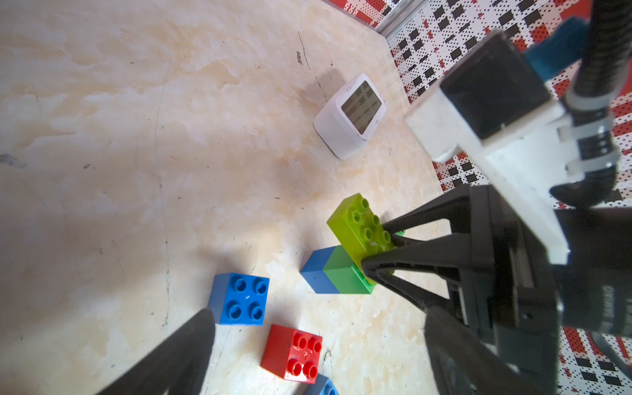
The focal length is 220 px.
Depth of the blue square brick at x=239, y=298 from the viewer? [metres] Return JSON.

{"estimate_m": 0.158}

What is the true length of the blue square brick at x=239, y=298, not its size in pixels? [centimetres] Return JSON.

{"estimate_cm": 4.4}

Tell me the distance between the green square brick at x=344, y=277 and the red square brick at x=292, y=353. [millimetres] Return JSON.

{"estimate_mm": 69}

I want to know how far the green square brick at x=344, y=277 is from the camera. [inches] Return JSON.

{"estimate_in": 7.7}

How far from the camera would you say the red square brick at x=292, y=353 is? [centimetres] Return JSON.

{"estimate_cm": 17.3}

